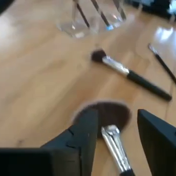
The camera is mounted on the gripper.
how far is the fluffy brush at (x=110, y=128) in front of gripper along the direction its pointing 5.6 centimeters
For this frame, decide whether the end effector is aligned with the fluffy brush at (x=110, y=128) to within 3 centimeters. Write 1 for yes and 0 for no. 0
